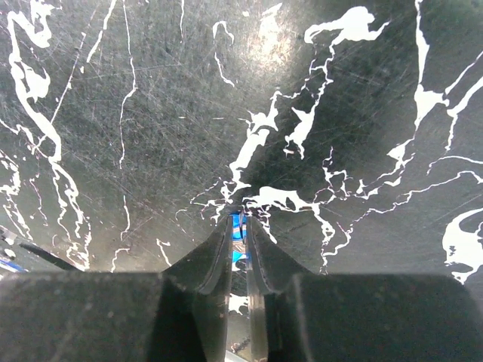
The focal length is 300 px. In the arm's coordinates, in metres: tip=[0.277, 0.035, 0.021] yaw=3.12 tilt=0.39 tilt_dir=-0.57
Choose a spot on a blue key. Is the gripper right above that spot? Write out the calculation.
Blue key: at (238, 228)
Spot straight below the gripper: (244, 211)
Error right in the picture ~ -0.002 m
Error up in the picture ~ -0.011 m
Picture right, in the arm's axes = (cos(yaw), sin(yaw)) = (cos(3.12), sin(3.12)) = (-1.000, 0.022)
Picture up, in the arm's axes = (-sin(yaw), cos(yaw)) = (-0.022, -1.000)
Move = error right * picture right + error up * picture up = -0.002 * (-1.000, 0.022) + (-0.011) * (-0.022, -1.000) = (0.002, 0.011) m
Target = tip + move = (0.277, 0.035) + (0.002, 0.011) = (0.279, 0.046) m
Length of the move = sqrt(0.002**2 + 0.011**2) = 0.011 m
Lined up (within 0.02 m)? 0.011 < 0.02, so yes
